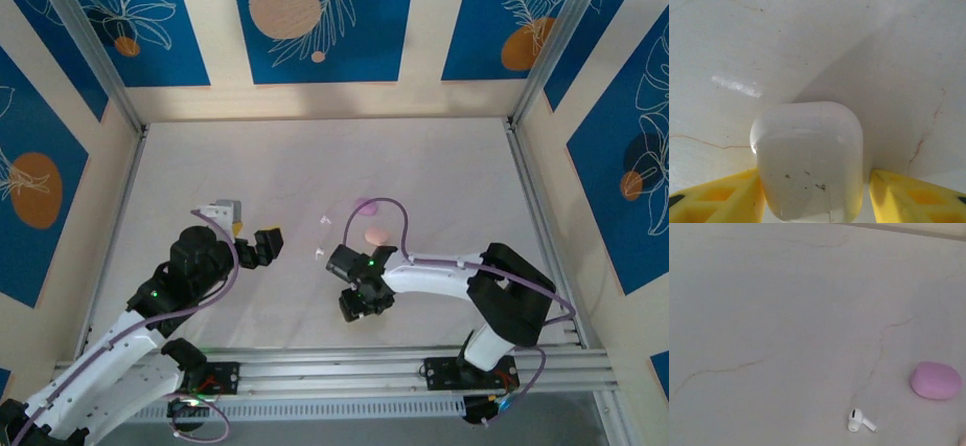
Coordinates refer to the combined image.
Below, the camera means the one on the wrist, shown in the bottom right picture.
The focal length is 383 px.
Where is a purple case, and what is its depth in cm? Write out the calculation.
Position in the image: (936, 380)
Edges: (910, 381), (961, 381)
Size in the image = 961 − 910 = 51 px
Actual size ≈ 6.2 cm
Distance = focal length × actual size / size in the image = 383 × 6.2 / 51 = 46.6 cm
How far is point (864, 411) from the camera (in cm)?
40.3
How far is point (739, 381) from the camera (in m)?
0.372
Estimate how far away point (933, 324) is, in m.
0.546
